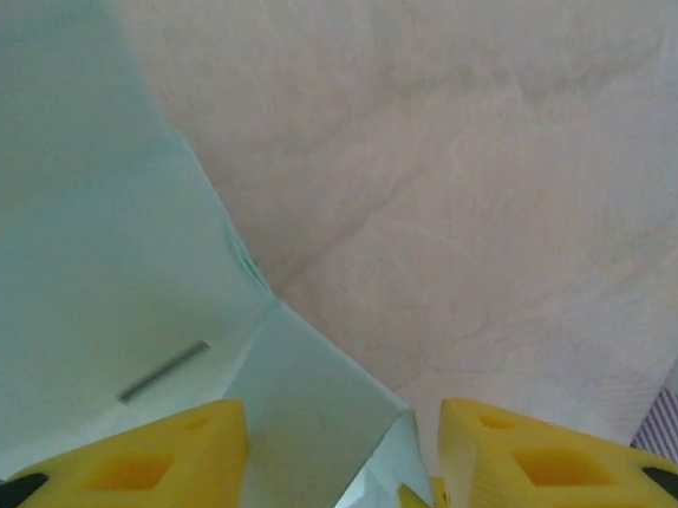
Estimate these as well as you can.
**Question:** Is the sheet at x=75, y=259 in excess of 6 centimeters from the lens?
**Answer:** yep

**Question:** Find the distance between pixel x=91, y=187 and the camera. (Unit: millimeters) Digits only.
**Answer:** 95

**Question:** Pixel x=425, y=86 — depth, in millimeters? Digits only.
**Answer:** 135

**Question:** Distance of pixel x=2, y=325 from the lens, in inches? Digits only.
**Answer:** 3.8

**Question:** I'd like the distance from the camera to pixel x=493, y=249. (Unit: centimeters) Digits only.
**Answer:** 19.1

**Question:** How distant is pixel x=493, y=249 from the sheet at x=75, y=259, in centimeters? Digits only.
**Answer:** 15.2

